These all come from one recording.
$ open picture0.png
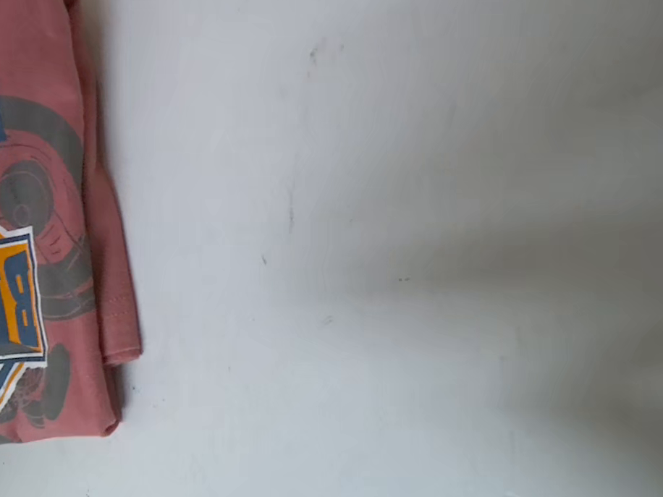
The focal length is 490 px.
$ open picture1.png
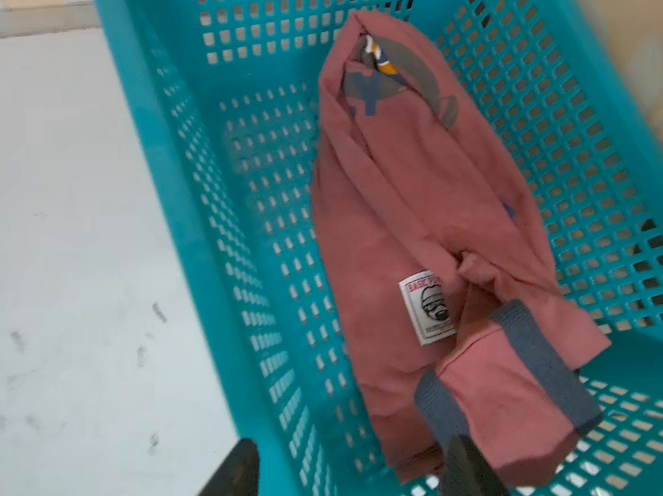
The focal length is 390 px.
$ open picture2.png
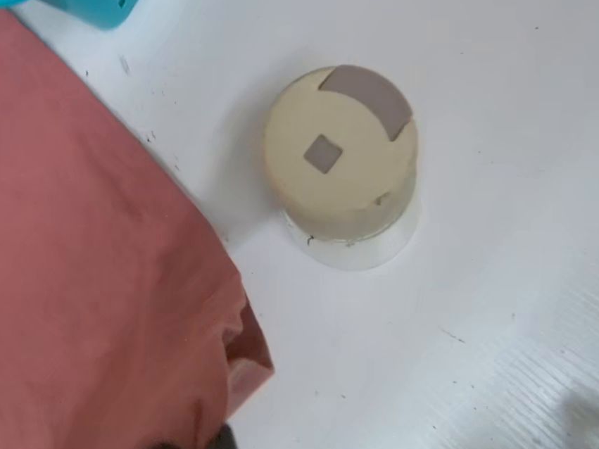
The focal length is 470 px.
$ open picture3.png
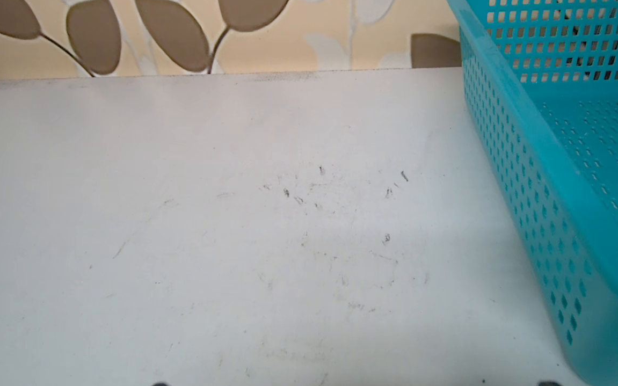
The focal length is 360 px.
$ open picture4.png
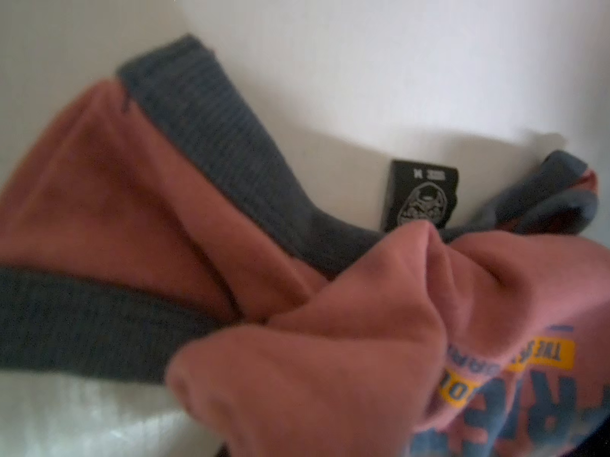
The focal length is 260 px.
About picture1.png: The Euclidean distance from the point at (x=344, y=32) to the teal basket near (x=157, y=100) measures 12.1 centimetres.
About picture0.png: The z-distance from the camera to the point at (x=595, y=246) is 12.1 centimetres.
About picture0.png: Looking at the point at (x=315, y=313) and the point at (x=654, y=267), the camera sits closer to the point at (x=654, y=267).
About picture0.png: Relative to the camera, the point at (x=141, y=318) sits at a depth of 20.4 centimetres.
